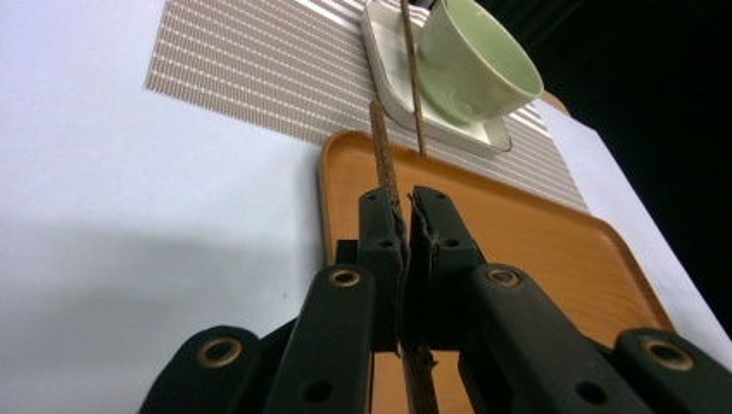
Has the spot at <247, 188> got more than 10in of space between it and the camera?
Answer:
No.
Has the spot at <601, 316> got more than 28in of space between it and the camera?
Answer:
No.
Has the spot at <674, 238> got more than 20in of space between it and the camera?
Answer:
Yes.
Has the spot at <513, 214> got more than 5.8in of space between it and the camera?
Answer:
Yes.
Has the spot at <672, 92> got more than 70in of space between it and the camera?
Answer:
No.
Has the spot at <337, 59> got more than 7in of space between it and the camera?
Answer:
Yes.
